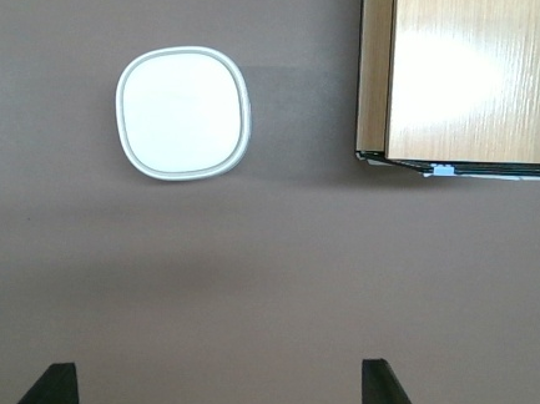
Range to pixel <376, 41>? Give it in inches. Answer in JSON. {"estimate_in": 22.8}
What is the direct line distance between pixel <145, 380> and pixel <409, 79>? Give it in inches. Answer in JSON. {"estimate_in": 20.0}
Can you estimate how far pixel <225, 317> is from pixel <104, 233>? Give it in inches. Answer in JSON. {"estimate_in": 7.6}
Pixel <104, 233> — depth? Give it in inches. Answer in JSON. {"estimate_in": 24.5}
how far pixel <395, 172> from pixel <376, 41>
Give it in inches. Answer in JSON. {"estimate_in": 6.5}
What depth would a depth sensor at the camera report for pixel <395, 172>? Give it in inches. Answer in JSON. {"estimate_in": 24.4}
